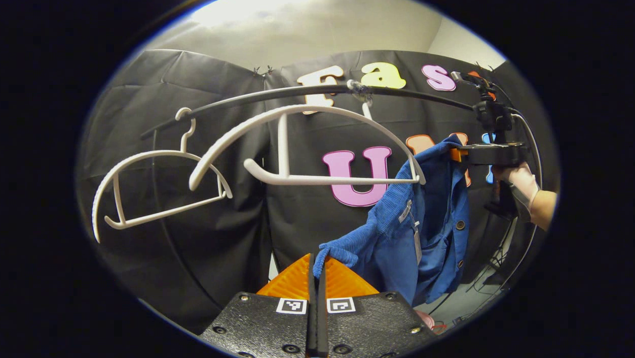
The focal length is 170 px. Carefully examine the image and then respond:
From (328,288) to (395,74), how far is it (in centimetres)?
92.4

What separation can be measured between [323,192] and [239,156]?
448 mm

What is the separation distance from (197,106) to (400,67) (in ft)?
3.265

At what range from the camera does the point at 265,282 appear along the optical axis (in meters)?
0.681

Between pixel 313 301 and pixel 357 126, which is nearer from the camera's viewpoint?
pixel 313 301

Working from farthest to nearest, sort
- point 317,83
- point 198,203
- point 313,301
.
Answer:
point 317,83 > point 198,203 > point 313,301

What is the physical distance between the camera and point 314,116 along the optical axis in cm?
75.5

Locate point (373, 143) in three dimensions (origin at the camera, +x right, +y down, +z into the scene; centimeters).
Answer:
(23.9, -17.0, 65.1)

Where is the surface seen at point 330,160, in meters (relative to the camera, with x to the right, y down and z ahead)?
(0.060, -0.098, 0.736)

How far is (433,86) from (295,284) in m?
0.955

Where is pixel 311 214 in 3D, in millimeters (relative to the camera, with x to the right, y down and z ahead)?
(-30, 199, 792)

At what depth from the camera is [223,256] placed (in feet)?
1.720

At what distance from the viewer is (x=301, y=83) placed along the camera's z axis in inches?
30.60

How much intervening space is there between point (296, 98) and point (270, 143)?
32.7 centimetres

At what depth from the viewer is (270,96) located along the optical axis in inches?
7.92

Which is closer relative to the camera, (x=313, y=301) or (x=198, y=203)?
(x=313, y=301)

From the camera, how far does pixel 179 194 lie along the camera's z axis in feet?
1.357

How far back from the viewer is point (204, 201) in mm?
257

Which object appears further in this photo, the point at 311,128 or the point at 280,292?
the point at 311,128

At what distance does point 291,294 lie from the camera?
0.072 metres

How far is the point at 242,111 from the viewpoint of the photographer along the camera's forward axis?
0.734 metres

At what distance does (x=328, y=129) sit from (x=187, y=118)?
24.62 inches

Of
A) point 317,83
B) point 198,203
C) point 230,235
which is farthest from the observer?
point 317,83
